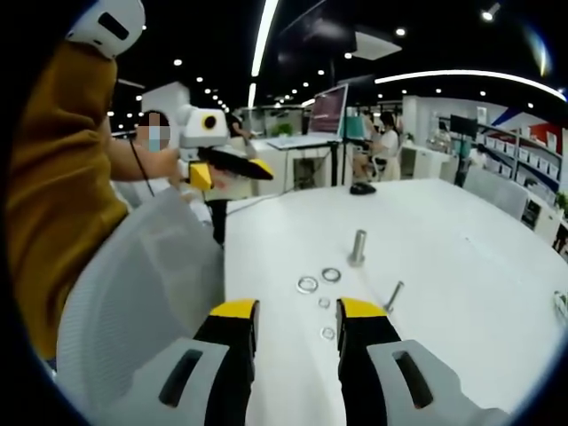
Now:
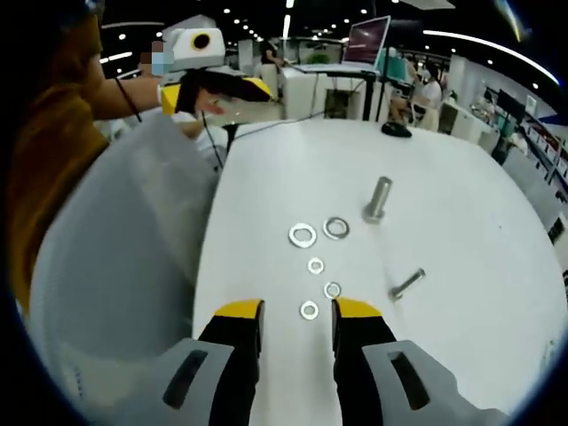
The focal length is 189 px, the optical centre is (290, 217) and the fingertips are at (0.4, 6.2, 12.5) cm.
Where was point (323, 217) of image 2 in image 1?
[318, 269]
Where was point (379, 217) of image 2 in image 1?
[361, 261]
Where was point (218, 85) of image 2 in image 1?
[224, 163]
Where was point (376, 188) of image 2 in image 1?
[355, 240]
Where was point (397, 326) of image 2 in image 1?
[396, 329]
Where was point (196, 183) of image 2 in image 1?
[200, 252]
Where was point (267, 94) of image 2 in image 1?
[269, 174]
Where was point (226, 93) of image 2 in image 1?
[232, 171]
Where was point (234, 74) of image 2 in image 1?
[239, 155]
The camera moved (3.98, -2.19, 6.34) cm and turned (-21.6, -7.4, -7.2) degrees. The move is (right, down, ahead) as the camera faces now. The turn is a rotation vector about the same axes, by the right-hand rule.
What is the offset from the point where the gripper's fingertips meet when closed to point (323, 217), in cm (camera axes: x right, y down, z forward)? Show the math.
In image 1: (318, 269)
Lens distortion: small
Corrected for the turn = (318, 269) rotated by (21.6, 7.4, 7.2) degrees = (340, 202)
Parallax in x = 340 - 323 = 17 px
Pixels from centre = 340 - 290 = 50 px
Depth = (focal length * move right - pixels from centre * move ahead) / parallax = (189 * 3.98 - 50 * 6.34) / 17 = (752.22 - 317) / 17 = 435.22 / 17 = 25.6 cm
Right of the camera ~ 4.6 cm
Down from the camera ~ 0.1 cm
From the fingertips = (right, down, depth) - fingertips = (4.6, 0.1, 25.6) - (0.4, 6.2, 12.5) = (4.2, -6.1, 13.1) cm
Would the fingertips close on that exact spot? no
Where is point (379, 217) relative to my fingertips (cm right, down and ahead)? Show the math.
In image 1: (361, 261)
Lens distortion: too large to triangulate
Depth by eye ~ 23.6 cm
Right of the camera ~ 12.1 cm
Down from the camera ~ 0.1 cm
From the fingertips = (right, down, depth) - fingertips = (12.1, 0.1, 23.6) - (0.4, 6.2, 12.5) = (11.7, -6.1, 11.1) cm
Would the fingertips close on that exact spot? no
